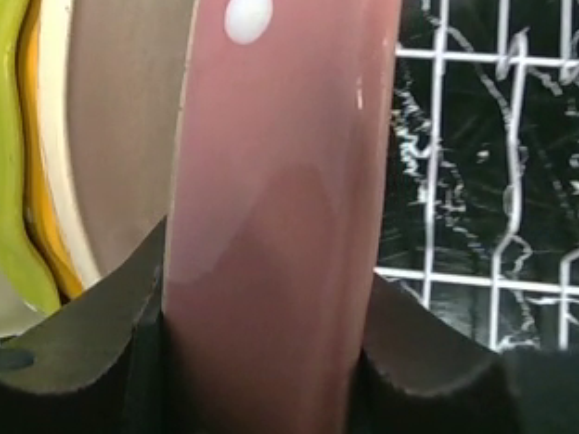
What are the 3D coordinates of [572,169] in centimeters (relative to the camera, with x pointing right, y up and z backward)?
(14.2, 2.4, -36.9)

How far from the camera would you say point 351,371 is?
69 mm

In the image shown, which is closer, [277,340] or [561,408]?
[561,408]

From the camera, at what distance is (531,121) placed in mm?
374

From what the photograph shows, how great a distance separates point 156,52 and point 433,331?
0.15 m

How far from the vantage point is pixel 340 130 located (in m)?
0.07

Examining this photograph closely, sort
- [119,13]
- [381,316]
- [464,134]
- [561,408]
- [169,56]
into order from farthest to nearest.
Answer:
[464,134] > [169,56] > [119,13] > [381,316] > [561,408]

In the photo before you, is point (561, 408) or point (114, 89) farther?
point (114, 89)

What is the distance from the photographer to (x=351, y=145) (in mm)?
73

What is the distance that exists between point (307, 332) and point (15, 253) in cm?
16.1

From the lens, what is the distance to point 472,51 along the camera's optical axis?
1.248 ft

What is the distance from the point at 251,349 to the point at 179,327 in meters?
0.01

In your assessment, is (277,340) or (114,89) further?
(114,89)

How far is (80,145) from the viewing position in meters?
0.19

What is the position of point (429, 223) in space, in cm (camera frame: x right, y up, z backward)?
(7.0, -0.3, -36.8)

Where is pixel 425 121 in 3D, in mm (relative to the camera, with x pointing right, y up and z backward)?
(71, 50, -376)

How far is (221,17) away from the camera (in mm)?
75

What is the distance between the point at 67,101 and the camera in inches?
7.15

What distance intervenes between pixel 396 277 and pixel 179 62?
0.606 feet

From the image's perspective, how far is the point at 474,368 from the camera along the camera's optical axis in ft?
0.24

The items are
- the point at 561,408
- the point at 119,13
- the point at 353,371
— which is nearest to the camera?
the point at 561,408
